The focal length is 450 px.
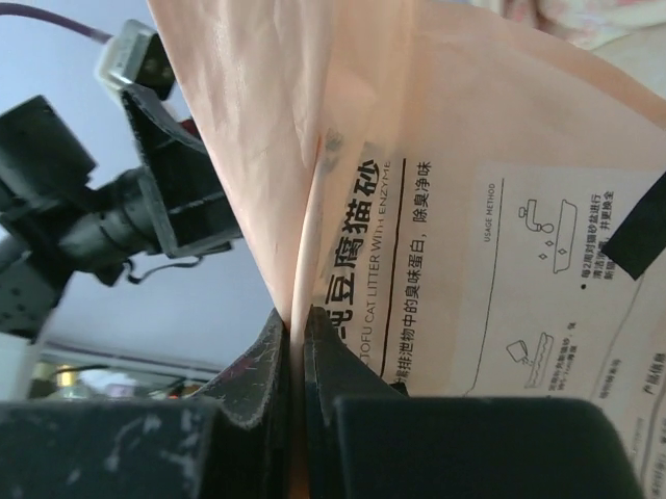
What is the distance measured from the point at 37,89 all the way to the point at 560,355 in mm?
608

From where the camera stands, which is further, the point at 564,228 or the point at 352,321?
the point at 564,228

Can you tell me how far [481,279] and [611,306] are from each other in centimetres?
5.7

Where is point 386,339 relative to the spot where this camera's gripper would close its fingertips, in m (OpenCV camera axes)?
(0.029, 0.011, 0.016)

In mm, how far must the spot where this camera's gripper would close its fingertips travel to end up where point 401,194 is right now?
57

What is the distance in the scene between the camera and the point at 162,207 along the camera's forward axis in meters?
0.244

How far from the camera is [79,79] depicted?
52.2 cm

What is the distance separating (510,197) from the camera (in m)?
0.178

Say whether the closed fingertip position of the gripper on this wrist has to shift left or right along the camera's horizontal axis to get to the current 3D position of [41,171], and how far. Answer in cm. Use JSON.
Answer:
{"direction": "left", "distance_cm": 18.6}

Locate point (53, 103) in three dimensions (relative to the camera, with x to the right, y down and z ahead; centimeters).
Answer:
(-34.1, -17.8, 53.2)

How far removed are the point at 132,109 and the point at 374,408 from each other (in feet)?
0.836

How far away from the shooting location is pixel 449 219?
17.4cm

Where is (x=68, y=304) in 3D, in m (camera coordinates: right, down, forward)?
(-0.433, 0.089, 0.714)

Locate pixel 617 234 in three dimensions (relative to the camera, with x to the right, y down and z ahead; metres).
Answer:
(0.113, -0.006, 0.182)

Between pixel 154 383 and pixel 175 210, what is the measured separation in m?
0.670

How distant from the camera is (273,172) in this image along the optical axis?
0.121 meters

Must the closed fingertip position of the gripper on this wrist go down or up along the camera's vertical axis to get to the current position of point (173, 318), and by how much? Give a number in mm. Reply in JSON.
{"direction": "down", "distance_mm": 99}

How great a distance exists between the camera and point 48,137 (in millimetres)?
291

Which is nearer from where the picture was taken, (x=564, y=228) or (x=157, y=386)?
(x=564, y=228)

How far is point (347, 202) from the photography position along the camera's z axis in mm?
149

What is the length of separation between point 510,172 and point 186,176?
6.71 inches

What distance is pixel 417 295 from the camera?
170 millimetres

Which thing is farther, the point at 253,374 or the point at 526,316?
the point at 526,316

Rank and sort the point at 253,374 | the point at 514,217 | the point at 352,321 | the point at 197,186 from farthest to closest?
the point at 197,186
the point at 514,217
the point at 352,321
the point at 253,374

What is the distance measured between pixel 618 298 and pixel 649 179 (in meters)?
0.049

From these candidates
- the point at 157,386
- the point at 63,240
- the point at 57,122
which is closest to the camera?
the point at 57,122

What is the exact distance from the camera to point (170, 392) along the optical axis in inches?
32.19
